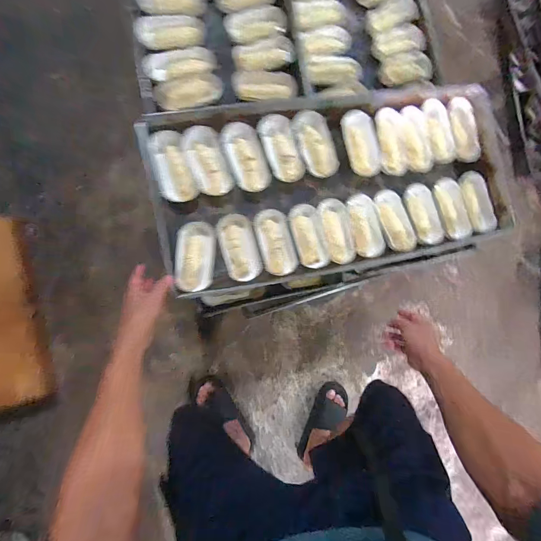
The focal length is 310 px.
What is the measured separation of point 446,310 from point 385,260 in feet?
1.852

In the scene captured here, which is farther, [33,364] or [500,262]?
[500,262]

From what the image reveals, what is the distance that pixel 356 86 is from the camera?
0.785m

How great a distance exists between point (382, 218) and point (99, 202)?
31.20 inches

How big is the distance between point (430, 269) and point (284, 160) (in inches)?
27.89

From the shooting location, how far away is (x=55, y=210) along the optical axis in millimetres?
866

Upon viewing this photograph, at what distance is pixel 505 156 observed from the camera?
47.68 inches

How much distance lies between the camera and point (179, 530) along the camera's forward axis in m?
0.467

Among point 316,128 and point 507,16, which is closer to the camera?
point 316,128

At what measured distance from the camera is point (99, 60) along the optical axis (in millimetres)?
967

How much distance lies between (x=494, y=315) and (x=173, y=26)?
1438 millimetres

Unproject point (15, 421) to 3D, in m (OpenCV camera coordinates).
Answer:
(-0.746, 0.440, 0.909)

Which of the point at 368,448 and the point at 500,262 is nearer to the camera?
the point at 368,448

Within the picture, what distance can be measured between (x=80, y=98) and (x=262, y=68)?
56.7 cm

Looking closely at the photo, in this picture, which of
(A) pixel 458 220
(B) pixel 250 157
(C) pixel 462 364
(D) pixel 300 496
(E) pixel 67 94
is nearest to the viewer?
(D) pixel 300 496

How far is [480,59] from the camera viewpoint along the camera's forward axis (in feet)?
4.212

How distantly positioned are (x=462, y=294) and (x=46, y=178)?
140.7 centimetres

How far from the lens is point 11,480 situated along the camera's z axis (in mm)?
898

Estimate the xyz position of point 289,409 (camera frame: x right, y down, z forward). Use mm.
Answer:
(63, 454, 1013)

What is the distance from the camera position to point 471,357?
110.6 centimetres

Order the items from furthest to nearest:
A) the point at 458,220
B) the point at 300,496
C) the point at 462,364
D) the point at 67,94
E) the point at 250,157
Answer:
the point at 462,364, the point at 67,94, the point at 458,220, the point at 250,157, the point at 300,496

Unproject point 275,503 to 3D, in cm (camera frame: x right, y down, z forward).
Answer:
(0.9, 37.1, 49.5)

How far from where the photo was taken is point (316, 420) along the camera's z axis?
3.303ft
